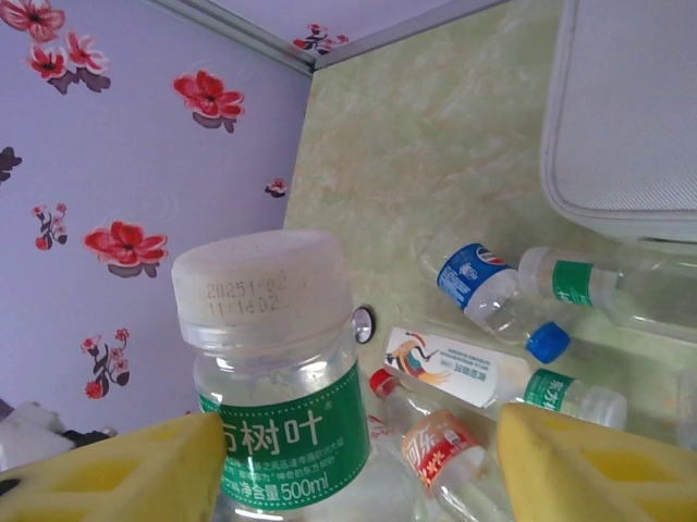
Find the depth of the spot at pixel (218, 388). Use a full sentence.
The depth of the spot at pixel (218, 388) is 8.9 cm.
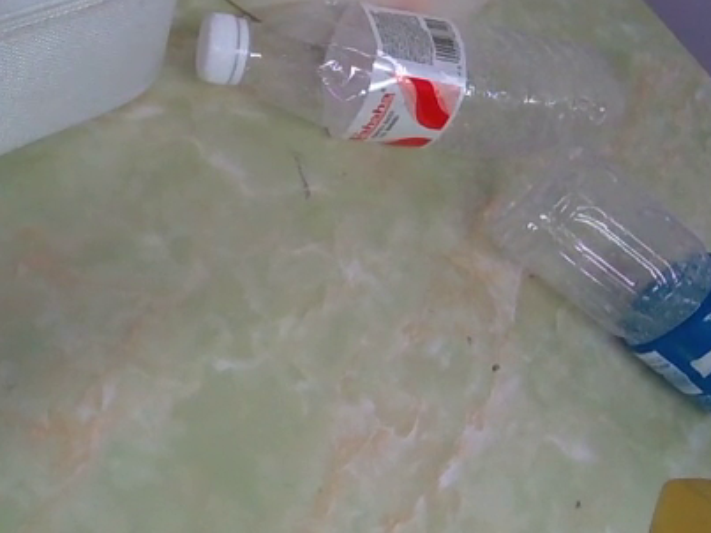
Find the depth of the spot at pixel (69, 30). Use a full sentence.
The depth of the spot at pixel (69, 30) is 24.5 cm.
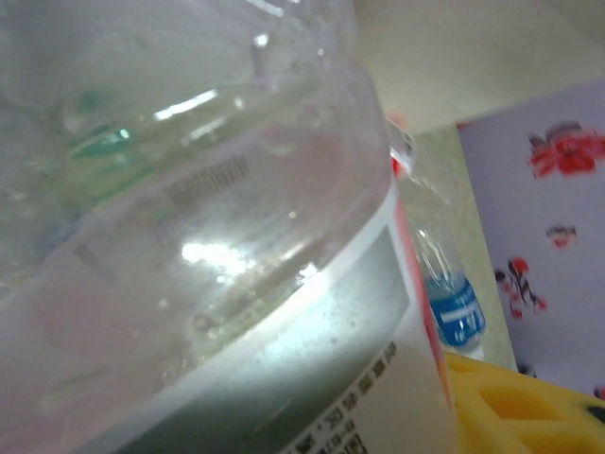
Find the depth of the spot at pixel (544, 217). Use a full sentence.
The depth of the spot at pixel (544, 217) is 62.9 cm.
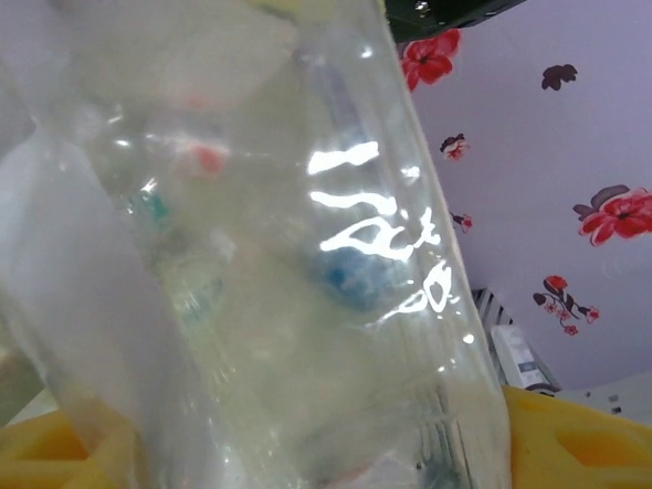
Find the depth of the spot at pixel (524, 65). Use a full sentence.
The depth of the spot at pixel (524, 65) is 57.4 cm.
